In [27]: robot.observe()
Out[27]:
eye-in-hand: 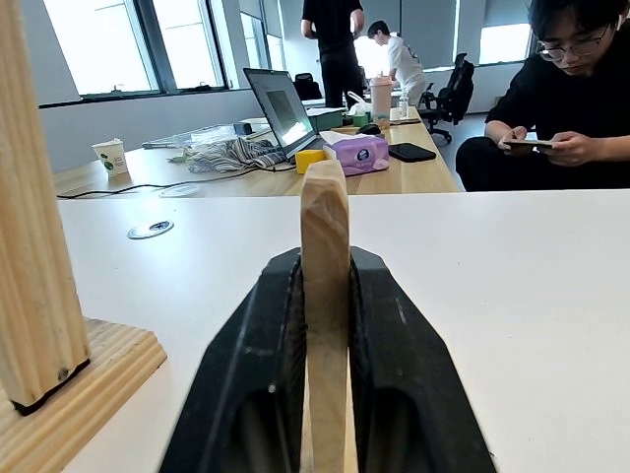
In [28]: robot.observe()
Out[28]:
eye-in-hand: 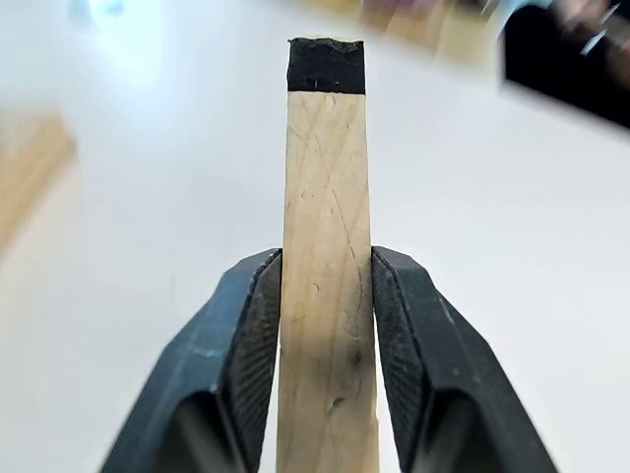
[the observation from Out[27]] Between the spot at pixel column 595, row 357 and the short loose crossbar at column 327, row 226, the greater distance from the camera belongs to the spot at pixel column 595, row 357.
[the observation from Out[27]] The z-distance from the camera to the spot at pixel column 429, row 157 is 675 millimetres.
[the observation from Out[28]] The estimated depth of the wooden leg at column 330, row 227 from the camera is 99 millimetres.
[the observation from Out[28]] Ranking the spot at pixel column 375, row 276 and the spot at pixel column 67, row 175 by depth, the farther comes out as the spot at pixel column 67, row 175.
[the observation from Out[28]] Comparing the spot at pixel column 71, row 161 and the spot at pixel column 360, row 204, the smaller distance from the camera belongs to the spot at pixel column 360, row 204.
